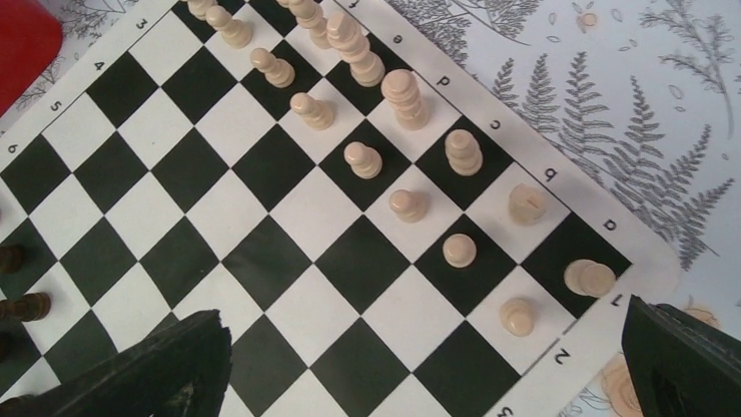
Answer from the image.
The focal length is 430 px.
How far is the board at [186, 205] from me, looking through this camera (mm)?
243
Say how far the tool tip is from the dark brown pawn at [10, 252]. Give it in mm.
289
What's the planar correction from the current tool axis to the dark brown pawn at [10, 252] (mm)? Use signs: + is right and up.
-248, -73
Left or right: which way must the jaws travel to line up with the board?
left
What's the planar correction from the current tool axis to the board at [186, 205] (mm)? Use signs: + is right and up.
-142, -46
